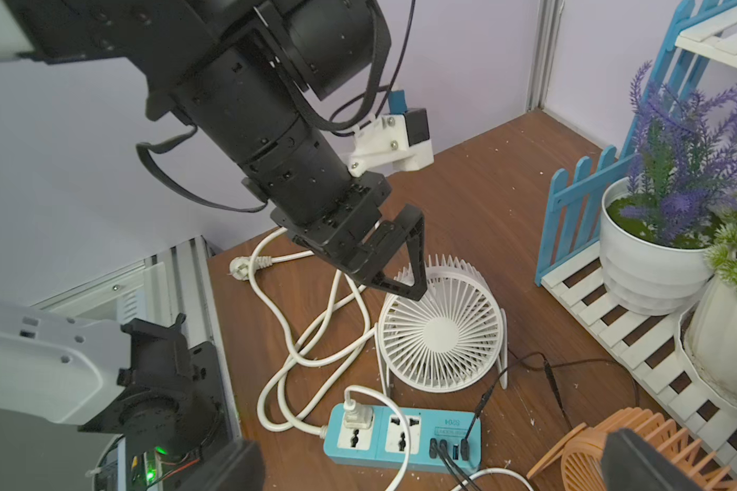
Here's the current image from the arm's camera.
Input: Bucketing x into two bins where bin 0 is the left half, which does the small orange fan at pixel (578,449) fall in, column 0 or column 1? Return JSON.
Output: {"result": "column 1"}
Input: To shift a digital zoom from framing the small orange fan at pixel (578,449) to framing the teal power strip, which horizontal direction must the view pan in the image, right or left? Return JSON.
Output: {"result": "left"}
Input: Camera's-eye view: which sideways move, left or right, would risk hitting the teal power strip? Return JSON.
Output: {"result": "left"}
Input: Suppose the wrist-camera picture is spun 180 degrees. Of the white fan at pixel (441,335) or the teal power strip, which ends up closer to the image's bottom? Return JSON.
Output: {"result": "the white fan"}
